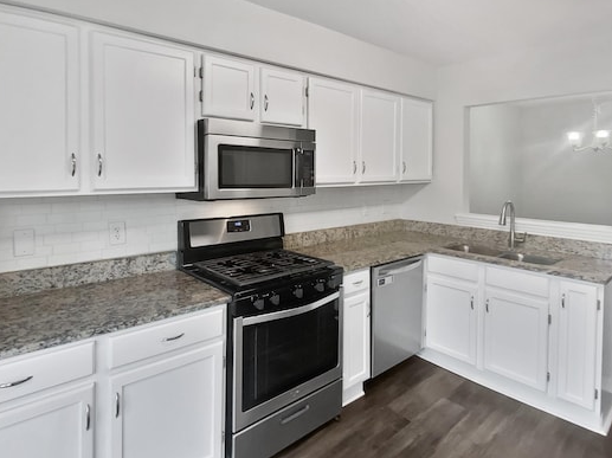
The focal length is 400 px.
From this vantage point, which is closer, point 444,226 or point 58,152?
point 58,152

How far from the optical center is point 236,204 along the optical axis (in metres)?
2.72

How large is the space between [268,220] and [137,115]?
3.78 feet

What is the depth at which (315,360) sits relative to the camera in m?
2.31

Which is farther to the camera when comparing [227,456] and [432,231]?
[432,231]

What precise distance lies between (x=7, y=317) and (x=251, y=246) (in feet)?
4.75

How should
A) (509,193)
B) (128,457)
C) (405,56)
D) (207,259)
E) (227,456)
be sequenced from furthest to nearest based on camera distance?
1. (509,193)
2. (405,56)
3. (207,259)
4. (227,456)
5. (128,457)

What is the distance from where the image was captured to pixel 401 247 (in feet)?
10.9

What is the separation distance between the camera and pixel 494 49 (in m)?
3.31

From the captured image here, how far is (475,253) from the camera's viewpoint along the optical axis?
320 cm

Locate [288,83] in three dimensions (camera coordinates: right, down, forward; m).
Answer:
(-0.12, -0.91, 2.60)

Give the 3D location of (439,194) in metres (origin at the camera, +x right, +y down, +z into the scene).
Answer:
(1.27, -0.32, 3.93)

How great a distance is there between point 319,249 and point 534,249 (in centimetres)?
171

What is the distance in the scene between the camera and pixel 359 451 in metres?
2.23

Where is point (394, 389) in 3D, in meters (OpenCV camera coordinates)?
(0.64, 1.18, 2.91)

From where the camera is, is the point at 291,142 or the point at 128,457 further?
the point at 291,142

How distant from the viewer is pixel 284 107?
258 cm

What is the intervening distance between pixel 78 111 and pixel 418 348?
2.85 meters

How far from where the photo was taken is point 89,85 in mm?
1820

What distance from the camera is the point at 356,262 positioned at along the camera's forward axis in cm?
273

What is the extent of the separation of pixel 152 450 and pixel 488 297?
2.39m

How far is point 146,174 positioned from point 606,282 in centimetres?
265

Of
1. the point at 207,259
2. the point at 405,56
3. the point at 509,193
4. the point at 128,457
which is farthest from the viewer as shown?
the point at 509,193
